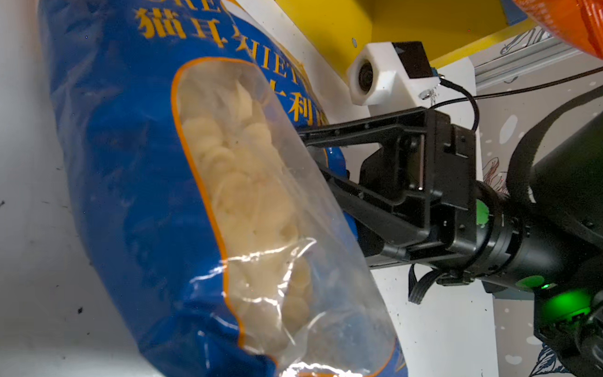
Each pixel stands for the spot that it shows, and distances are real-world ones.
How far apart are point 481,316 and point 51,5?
0.711 metres

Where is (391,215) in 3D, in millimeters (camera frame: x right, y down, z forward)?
(42, 12, 157)

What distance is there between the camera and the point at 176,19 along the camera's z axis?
113 millimetres

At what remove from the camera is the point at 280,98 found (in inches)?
6.67

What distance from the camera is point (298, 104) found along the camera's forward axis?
18.2 centimetres

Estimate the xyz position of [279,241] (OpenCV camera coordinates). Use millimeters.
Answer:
(-7, 15, 93)

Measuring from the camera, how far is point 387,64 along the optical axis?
228 millimetres

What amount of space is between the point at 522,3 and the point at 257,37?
0.577 ft

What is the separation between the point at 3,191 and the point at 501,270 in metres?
0.264

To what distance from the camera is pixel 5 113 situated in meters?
0.116

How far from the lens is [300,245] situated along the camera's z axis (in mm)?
99

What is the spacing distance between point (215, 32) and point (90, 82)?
0.166 feet

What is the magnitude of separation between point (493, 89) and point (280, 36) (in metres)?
0.780

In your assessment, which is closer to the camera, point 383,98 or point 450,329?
point 383,98

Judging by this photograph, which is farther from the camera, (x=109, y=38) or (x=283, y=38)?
(x=283, y=38)

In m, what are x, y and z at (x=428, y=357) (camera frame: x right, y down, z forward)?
(0.155, 0.198, 0.404)

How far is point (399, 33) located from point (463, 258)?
24.3 cm

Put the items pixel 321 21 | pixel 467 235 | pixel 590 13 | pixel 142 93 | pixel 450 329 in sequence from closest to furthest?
pixel 142 93, pixel 467 235, pixel 590 13, pixel 321 21, pixel 450 329

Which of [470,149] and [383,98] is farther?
[383,98]

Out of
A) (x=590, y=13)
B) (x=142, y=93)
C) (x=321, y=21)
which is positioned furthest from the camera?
(x=321, y=21)

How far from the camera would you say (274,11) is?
269mm

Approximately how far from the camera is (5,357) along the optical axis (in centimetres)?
10.2

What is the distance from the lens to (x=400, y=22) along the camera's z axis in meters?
0.363
